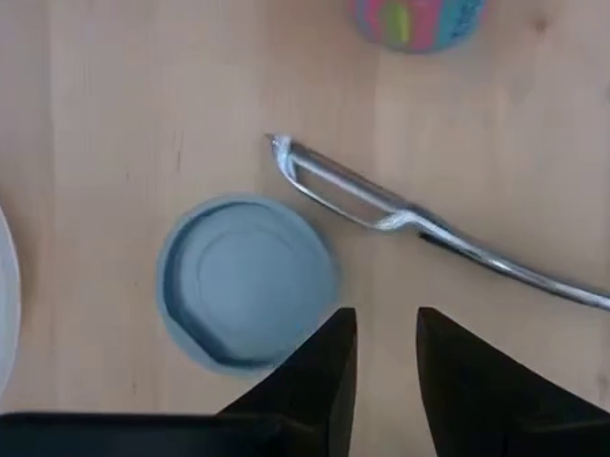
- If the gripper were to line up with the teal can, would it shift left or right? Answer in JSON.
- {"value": "right"}
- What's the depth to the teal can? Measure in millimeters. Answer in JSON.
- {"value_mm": 150}
